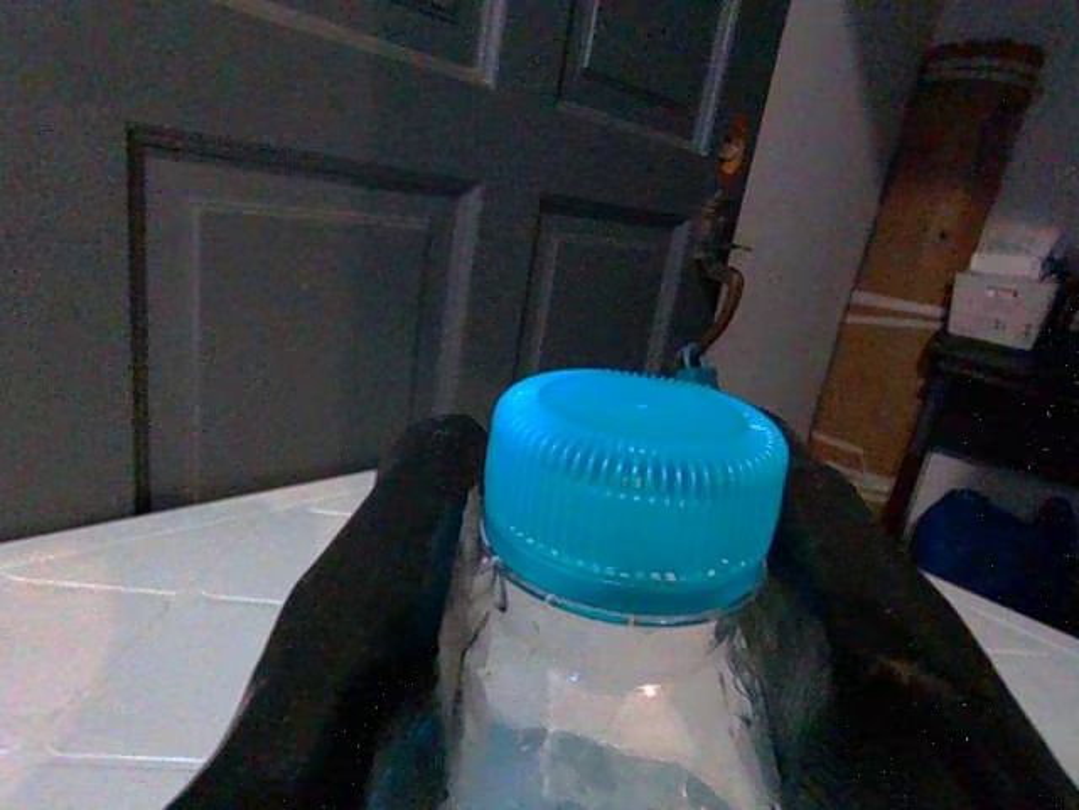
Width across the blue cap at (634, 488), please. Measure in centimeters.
Approximately 3 cm.
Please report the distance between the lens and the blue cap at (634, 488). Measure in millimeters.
Approximately 60 mm.
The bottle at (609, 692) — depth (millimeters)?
Approximately 67 mm.
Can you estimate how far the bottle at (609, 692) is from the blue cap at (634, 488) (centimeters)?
Approximately 2 cm.
